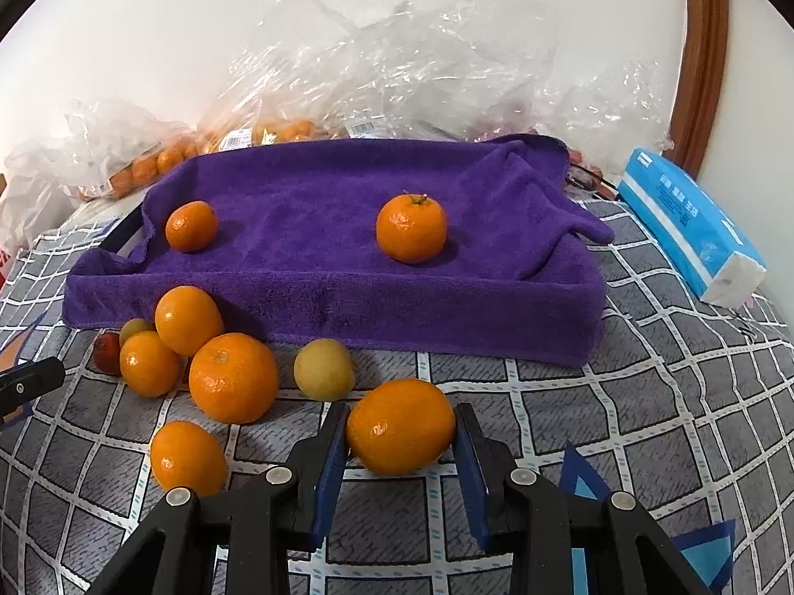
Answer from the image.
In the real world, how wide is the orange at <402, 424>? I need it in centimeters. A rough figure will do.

roughly 3 cm

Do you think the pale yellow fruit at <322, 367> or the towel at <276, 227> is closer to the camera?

the pale yellow fruit

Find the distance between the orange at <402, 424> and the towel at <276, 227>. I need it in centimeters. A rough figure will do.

roughly 19 cm

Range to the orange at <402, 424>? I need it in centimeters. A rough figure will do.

roughly 10 cm

